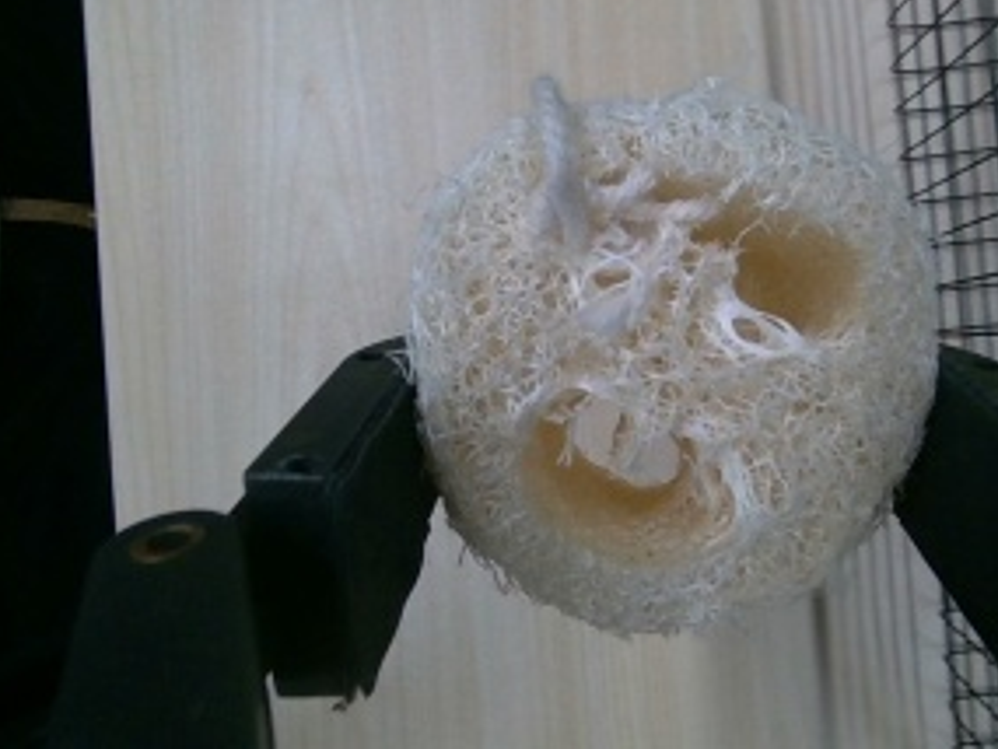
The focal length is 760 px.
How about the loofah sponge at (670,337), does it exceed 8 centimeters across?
No.
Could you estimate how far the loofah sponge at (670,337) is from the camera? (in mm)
Roughly 68 millimeters.
